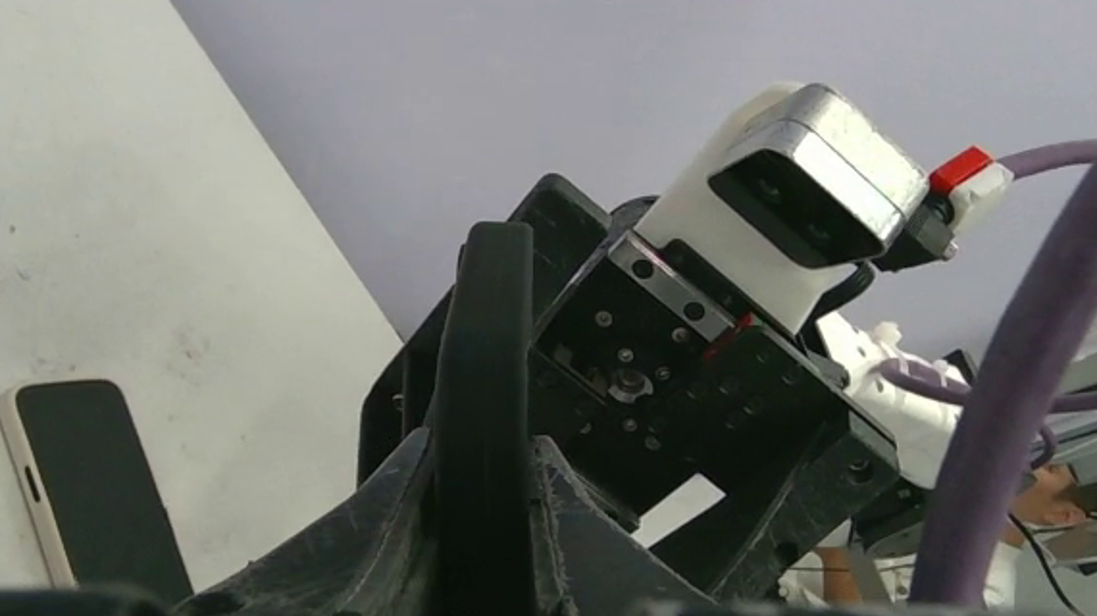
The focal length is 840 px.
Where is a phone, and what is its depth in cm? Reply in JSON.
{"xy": [85, 478], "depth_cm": 43.7}
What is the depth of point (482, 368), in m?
0.11
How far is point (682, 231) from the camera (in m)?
0.24
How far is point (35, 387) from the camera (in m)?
0.43
